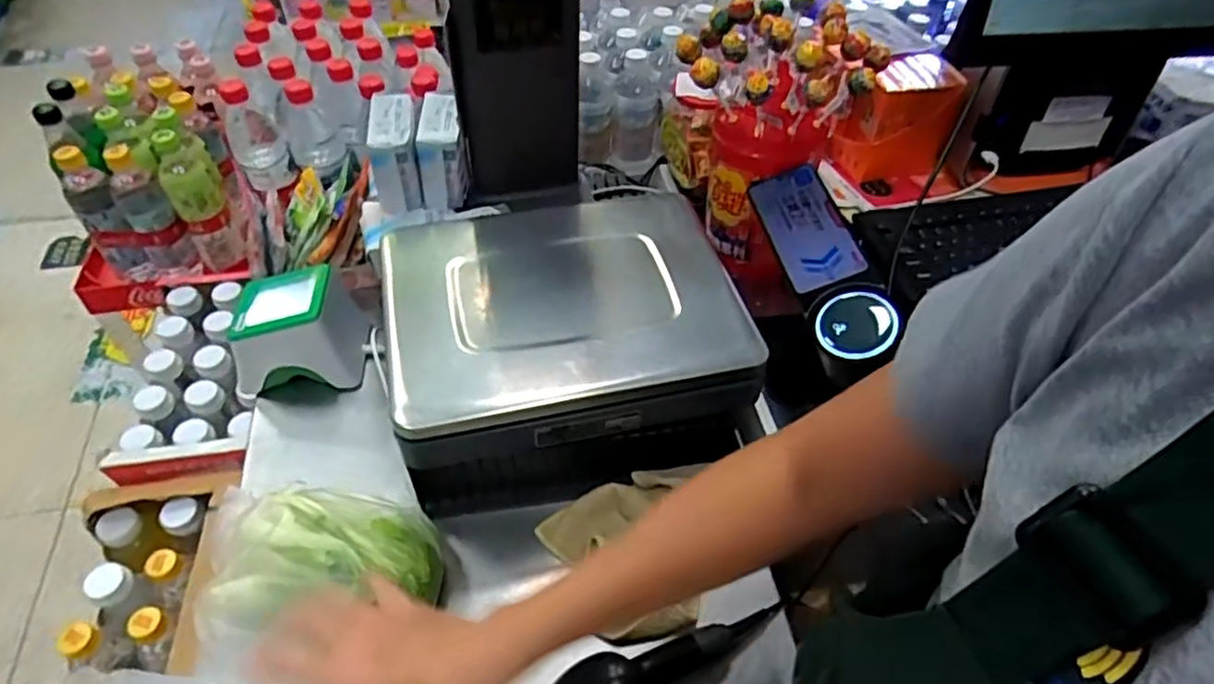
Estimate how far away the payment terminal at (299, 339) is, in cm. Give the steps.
Opposite edges: (227, 331), (370, 331)
Physical span across the line of sight ≈ 15.8 cm
Span in the image = 370 - 227 = 143 px
Focal length ≈ 690 px
Distance = focal length × physical span / span in the image = 690 × 15.8 / 143 = 76.2 cm
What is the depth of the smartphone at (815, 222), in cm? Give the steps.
Opposite edges: (779, 174), (834, 283)
Physical span across the line of sight ≈ 12.3 cm
Span in the image = √((834 - 779)² + (283 - 174)²) = 122 px
Distance = focal length × physical span / span in the image = 690 × 12.3 / 122 = 69.6 cm
